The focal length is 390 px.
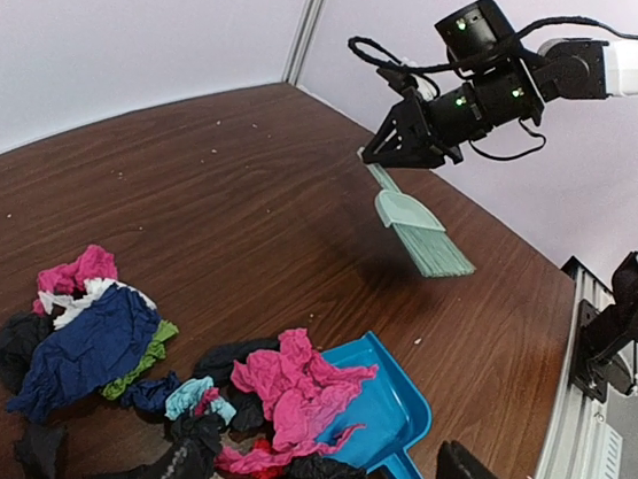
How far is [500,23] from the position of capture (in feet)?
0.98

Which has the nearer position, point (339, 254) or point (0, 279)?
point (0, 279)

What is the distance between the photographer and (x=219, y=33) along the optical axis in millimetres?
602

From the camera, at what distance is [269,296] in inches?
14.13

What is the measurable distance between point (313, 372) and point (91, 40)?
509 mm

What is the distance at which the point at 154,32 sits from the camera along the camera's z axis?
50.1cm

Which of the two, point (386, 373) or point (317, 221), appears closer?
point (386, 373)

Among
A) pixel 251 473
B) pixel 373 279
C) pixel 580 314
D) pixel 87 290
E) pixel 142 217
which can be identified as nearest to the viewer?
pixel 251 473

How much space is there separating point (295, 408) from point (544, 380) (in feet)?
1.03

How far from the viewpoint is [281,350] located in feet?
1.00

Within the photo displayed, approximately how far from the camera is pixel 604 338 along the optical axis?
41.0cm

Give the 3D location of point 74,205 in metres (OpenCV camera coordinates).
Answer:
(-0.267, -0.041, 0.363)

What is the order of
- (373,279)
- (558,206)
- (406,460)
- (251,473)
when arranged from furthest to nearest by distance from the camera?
(558,206) → (373,279) → (406,460) → (251,473)

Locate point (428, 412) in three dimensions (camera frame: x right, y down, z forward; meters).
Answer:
(0.091, 0.141, 0.286)

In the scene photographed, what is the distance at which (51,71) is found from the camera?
401 millimetres

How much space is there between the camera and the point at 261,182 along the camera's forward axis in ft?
1.60

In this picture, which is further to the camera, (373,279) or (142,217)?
(373,279)

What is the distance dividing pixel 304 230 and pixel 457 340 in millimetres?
212

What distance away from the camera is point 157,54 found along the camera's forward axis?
531 millimetres

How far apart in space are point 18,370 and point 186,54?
0.54m

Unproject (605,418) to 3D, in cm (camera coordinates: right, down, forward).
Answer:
(36.7, 22.1, 36.1)

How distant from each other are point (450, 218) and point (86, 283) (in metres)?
0.50

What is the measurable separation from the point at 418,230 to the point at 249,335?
0.19 m
